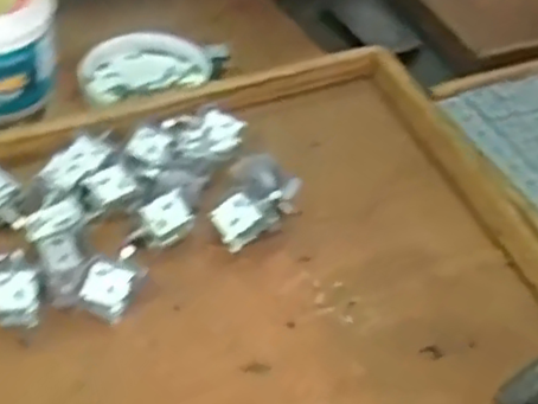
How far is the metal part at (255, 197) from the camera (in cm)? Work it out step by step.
Opposite edges: (223, 243), (296, 177)
Actual size ≈ 7.9 cm
Size in pixels = √((296 − 223)² + (243 − 177)²) = 98 px
Focal length ≈ 760 px
Depth = focal length × actual size / size in pixels = 760 × 7.9 / 98 = 61.3 cm
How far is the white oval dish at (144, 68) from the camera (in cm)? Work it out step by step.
Opposite edges: (77, 77), (204, 51)
Actual size ≈ 13.3 cm
Size in pixels = √((204 − 77)² + (77 − 51)²) = 130 px
Depth = focal length × actual size / size in pixels = 760 × 13.3 / 130 = 77.8 cm
